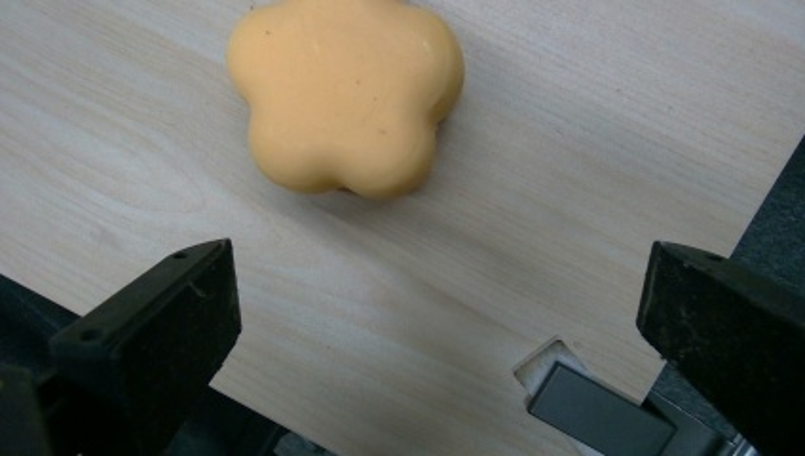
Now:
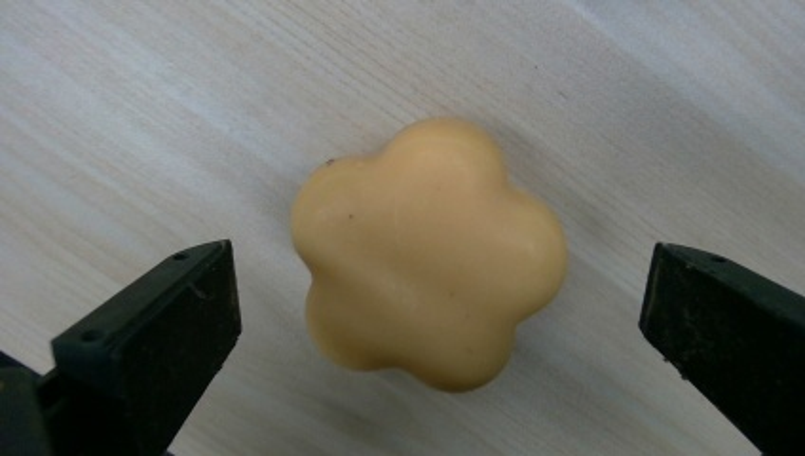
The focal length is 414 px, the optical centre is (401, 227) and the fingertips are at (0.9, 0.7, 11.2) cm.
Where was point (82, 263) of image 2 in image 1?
[80, 184]
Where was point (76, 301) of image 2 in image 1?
[79, 222]
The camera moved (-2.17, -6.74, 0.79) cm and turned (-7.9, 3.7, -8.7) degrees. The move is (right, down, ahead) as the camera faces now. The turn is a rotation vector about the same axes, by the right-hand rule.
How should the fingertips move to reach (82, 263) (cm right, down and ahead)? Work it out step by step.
Match in image 1: (80, 184)
Lens distortion: small
Without the rotation = (80, 184) rotated by (7.9, -3.7, 8.7) degrees = (39, 66)
Disparity in y = 66 - 263 = -197 px
Pixels from centre = 66 - 227 = -161 px
Depth = (focal length · move down - pixels from centre · move ahead) / disparity = (414 · (-6.74) - (-161) · 0.79) / (-197) = (-2790.36 - (-127.19)) / (-197) = -2663.17 / (-197) = 13.5 cm
Right of the camera = (x - centre x) · depth / focal length = (82 - 401) · 13.5 / 414 = -10.4 cm
Down from the camera = (y - centre y) · depth / focal length = (263 - 227) · 13.5 / 414 = 1.2 cm
Offset = (right, down, depth) - fingertips = (-10.4, 1.2, 13.5) - (0.9, 0.7, 11.2) = (-11.3, 0.5, 2.3) cm
Between the fingers? no
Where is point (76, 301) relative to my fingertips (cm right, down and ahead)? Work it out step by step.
Match in image 1: (79, 222)
Lens distortion: small
Without the rotation = (79, 222) rotated by (7.9, -3.7, 8.7) degrees = (36, 108)
Disparity in y = 108 - 301 = -193 px
Pixels from centre = 108 - 227 = -119 px
Depth = (focal length · move down - pixels from centre · move ahead) / disparity = (414 · (-6.74) - (-119) · 0.79) / (-193) = (-2790.36 - (-94.01)) / (-193) = -2696.35 / (-193) = 14.0 cm
Right of the camera = (x - centre x) · depth / focal length = (76 - 401) · 14.0 / 414 = -11.0 cm
Down from the camera = (y - centre y) · depth / focal length = (301 - 227) · 14.0 / 414 = 2.5 cm
Offset = (right, down, depth) - fingertips = (-11.0, 2.5, 14.0) - (0.9, 0.7, 11.2) = (-11.9, 1.8, 2.8) cm
Between the fingers? no
